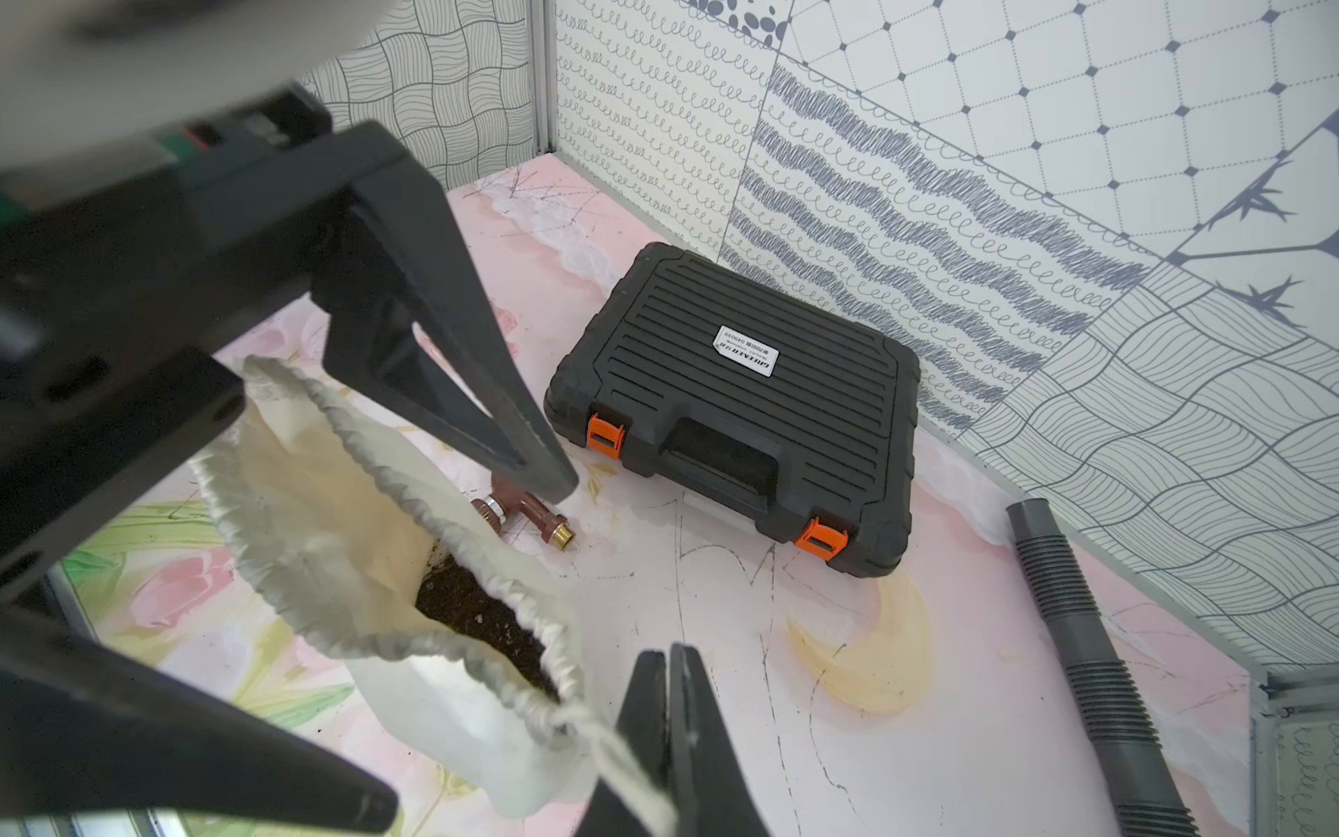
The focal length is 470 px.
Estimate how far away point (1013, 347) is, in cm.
51.8
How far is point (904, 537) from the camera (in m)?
0.425
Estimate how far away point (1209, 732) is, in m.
0.448
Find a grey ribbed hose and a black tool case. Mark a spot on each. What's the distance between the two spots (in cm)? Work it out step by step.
Grey ribbed hose: pixel (1113, 704), depth ≈ 41.1 cm
Black tool case: pixel (732, 390), depth ≈ 48.3 cm
Offset in the image plane ≈ 41.6 cm
Depth offset = 48.3 - 41.1 = 7.2 cm
Distance = sqrt(offset in the image plane^2 + depth offset^2) = sqrt(41.6^2 + 7.2^2) = 42.2 cm
